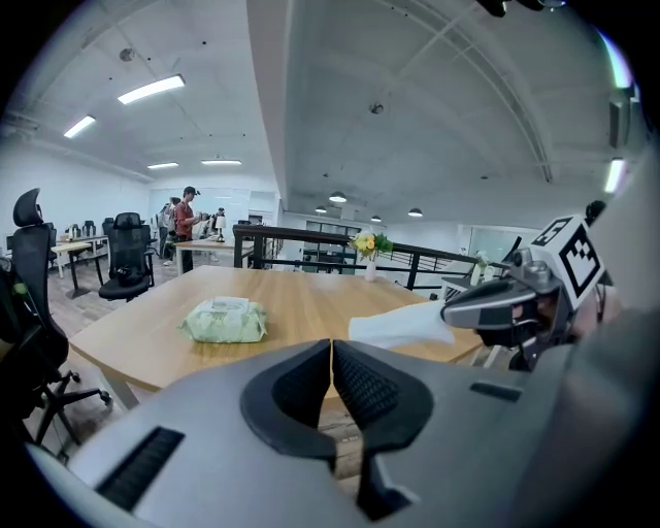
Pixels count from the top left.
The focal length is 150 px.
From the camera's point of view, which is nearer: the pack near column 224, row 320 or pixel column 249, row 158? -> The pack near column 224, row 320
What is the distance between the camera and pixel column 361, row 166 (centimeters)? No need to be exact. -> 406 centimeters
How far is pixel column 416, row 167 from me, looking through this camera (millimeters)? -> 3656 millimeters
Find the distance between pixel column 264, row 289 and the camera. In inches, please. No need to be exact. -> 24 inches
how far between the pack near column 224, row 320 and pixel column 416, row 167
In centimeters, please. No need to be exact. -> 516 centimeters
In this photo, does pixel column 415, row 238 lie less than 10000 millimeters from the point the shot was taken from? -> Yes
